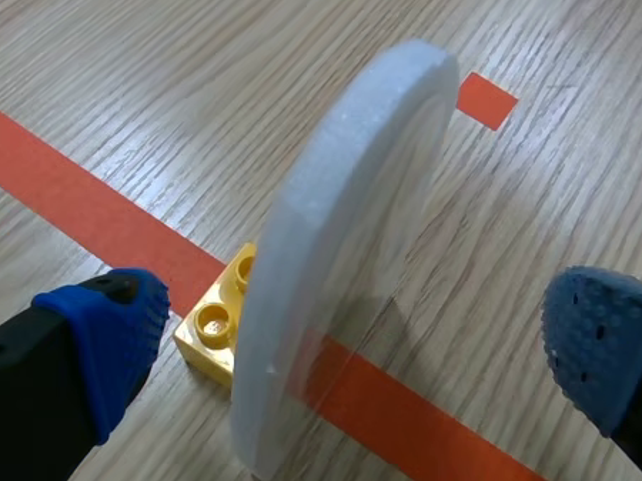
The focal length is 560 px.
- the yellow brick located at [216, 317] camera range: 13.6 centimeters.
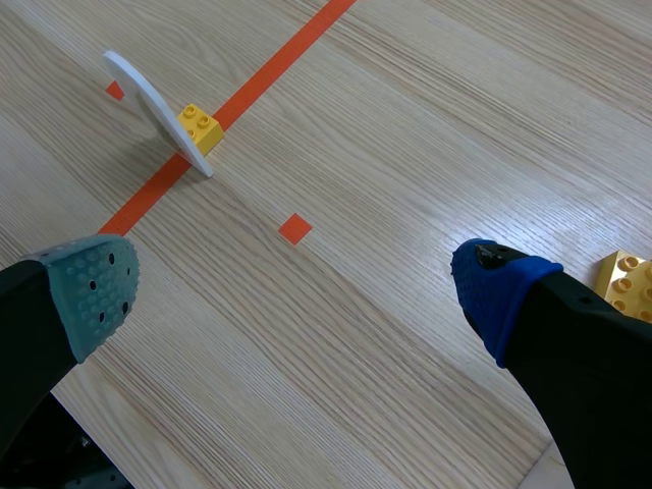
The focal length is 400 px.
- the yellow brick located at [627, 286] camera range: 26.7 centimeters.
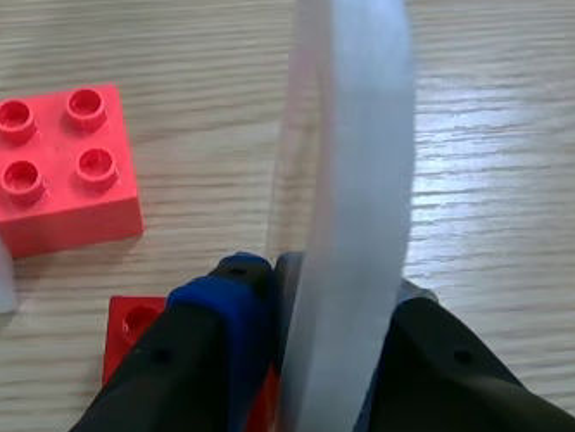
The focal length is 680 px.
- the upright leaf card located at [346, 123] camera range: 8.5 centimeters.
